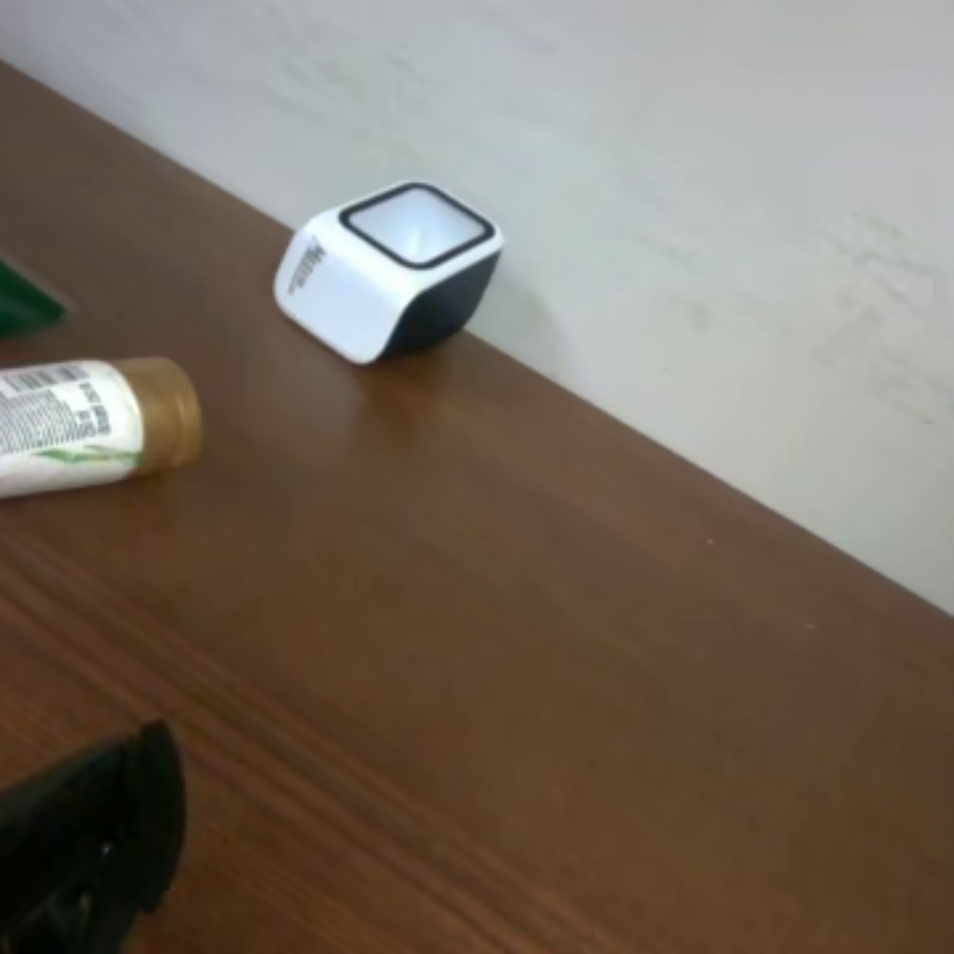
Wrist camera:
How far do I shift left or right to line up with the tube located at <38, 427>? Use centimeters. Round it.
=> 19 to the left
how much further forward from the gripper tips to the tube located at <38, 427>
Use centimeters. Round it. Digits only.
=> 21
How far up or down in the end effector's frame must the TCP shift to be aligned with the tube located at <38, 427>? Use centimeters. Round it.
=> 4 down
